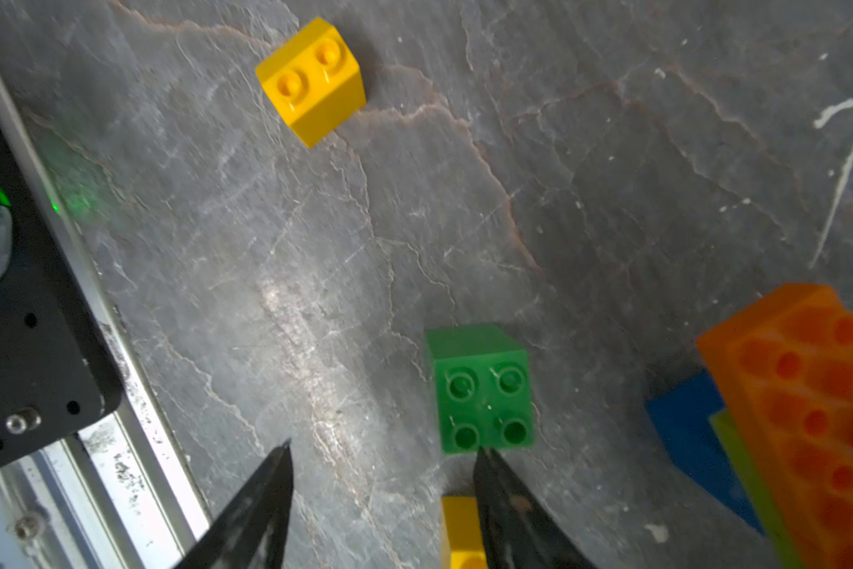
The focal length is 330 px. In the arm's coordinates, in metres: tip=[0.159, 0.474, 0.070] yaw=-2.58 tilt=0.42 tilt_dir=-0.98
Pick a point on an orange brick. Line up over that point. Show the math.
Orange brick: pixel (752, 358)
Where the gripper would land: (391, 388)
Offset right in the image ≈ 0.095 m
Offset up in the image ≈ 0.031 m
Image right, in the arm's axes = (cos(yaw), sin(yaw)) = (cos(-2.58), sin(-2.58)) = (-0.846, -0.533)
Image up, in the arm's axes = (-sin(yaw), cos(yaw)) = (0.533, -0.846)
Move = offset right × image right + offset up × image up = 0.095 × (-0.846, -0.533) + 0.031 × (0.533, -0.846) = (-0.064, -0.077) m
New position = tip + move = (0.159, 0.474) + (-0.064, -0.077) = (0.095, 0.397) m
Length of the move = √((-0.064)² + (-0.077)²) = 0.100 m
Lined up to begin with (within 0.02 m)? 0.100 ≥ 0.02, so no
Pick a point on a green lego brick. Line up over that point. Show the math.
Green lego brick: pixel (476, 358)
Where the gripper would land: (391, 388)
Offset right in the image ≈ 0.028 m
Offset up in the image ≈ 0.024 m
Image right, in the arm's axes = (cos(yaw), sin(yaw)) = (cos(-2.58), sin(-2.58)) = (-0.846, -0.533)
Image up, in the arm's axes = (-sin(yaw), cos(yaw)) = (0.533, -0.846)
Move = offset right × image right + offset up × image up = 0.028 × (-0.846, -0.533) + 0.024 × (0.533, -0.846) = (-0.011, -0.035) m
New position = tip + move = (0.159, 0.474) + (-0.011, -0.035) = (0.148, 0.439) m
Length of the move = √((-0.011)² + (-0.035)²) = 0.037 m
Lined up to begin with (within 0.02 m)? 0.037 ≥ 0.02, so no
